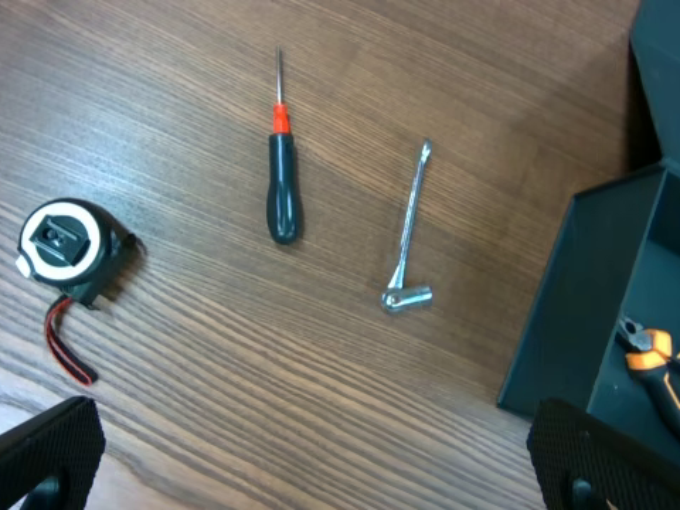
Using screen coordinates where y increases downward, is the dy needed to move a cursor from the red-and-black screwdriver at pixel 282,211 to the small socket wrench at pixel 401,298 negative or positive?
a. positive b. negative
a
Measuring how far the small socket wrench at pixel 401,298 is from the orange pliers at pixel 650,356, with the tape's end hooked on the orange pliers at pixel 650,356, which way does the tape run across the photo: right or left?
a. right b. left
b
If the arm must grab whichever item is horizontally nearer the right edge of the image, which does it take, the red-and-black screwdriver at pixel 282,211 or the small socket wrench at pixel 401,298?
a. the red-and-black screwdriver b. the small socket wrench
b
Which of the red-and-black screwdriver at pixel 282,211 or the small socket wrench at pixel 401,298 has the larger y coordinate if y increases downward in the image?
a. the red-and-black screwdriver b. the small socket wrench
b
